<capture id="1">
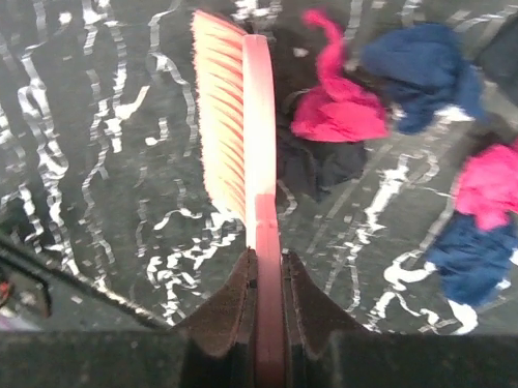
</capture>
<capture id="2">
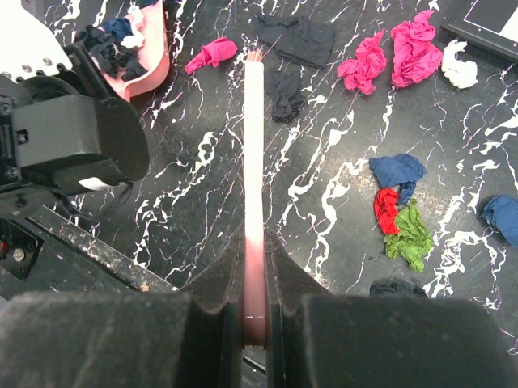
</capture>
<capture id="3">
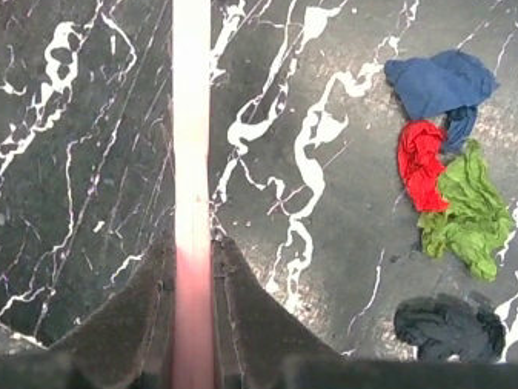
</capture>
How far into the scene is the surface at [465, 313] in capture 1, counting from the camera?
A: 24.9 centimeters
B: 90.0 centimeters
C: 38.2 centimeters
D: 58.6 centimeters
A

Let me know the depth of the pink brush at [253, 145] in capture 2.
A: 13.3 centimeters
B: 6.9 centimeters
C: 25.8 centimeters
A

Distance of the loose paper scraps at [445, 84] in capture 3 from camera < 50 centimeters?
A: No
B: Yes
B

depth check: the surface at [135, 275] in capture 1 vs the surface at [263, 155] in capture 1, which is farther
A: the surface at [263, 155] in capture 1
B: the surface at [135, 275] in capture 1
B

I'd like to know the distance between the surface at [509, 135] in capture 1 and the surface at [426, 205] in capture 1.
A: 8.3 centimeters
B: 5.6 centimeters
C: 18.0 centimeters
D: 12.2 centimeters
B

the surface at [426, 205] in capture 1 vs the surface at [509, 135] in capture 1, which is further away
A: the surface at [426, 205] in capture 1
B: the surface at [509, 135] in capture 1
A

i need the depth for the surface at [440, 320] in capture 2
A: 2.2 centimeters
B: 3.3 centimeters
B

